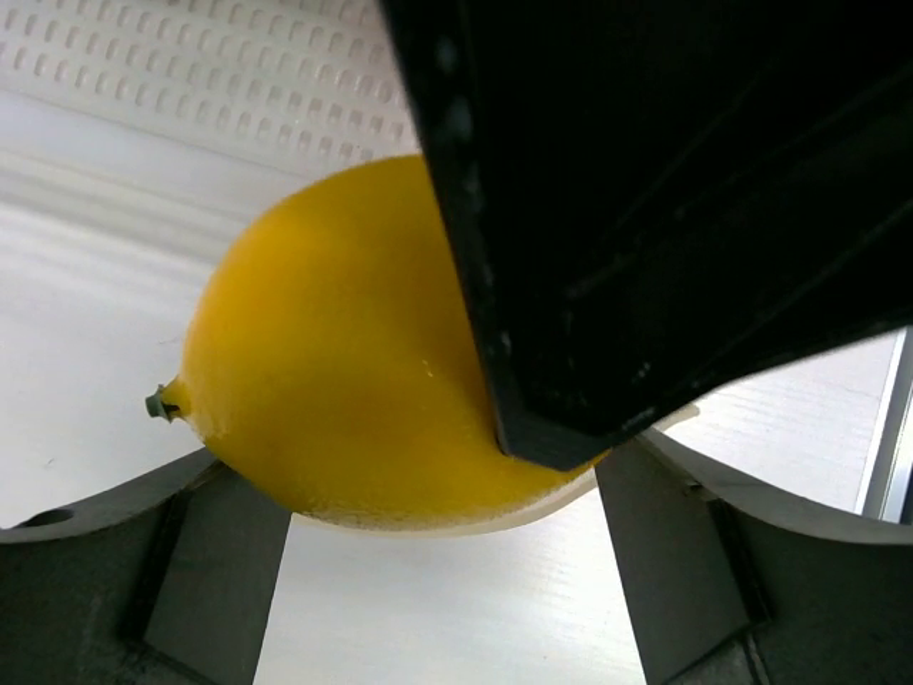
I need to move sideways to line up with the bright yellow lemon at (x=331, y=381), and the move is 1.7 centimeters to the left.
